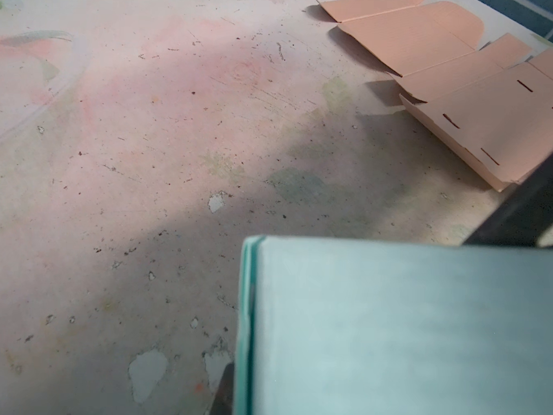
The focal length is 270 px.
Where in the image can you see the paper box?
[436, 342]

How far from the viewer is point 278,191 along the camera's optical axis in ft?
0.670

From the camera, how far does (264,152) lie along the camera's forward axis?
220 mm

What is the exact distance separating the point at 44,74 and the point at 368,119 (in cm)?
28.4

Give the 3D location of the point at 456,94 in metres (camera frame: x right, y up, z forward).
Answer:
(0.188, 0.112, 0.320)

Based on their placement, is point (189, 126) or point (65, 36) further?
point (65, 36)

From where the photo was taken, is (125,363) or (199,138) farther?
(199,138)

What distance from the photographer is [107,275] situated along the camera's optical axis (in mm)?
147

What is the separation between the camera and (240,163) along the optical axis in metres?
0.209

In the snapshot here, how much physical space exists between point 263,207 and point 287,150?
0.184 ft

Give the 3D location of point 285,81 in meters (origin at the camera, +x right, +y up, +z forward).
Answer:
(0.007, 0.113, 0.272)

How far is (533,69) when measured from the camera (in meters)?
0.379

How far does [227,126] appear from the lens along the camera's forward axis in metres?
0.225

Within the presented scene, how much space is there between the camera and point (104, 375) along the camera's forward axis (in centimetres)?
12.4

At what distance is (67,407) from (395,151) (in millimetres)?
277

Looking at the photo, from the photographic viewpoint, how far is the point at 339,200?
21.3 centimetres

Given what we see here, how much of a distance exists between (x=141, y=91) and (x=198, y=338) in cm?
19.2

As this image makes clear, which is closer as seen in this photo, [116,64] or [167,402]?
[167,402]
